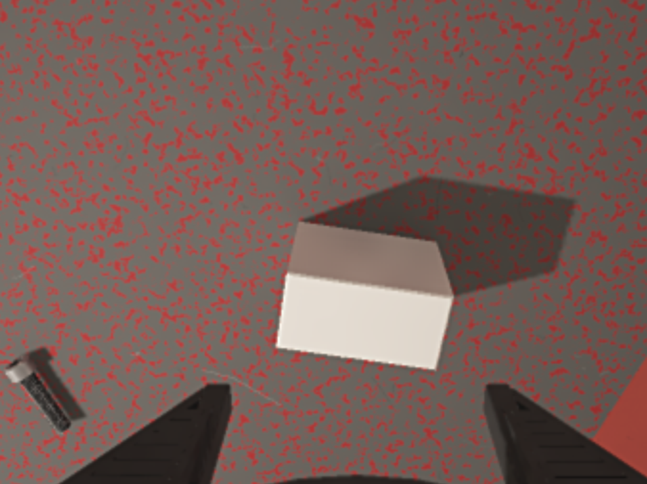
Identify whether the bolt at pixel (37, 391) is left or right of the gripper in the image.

left

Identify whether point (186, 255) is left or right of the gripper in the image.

left

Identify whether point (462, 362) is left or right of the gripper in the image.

right

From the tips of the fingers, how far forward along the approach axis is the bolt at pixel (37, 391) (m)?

0.13 meters

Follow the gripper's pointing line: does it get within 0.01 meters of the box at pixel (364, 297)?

no

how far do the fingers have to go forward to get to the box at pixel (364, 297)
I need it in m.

0.08 meters

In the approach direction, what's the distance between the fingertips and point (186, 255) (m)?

0.14 meters

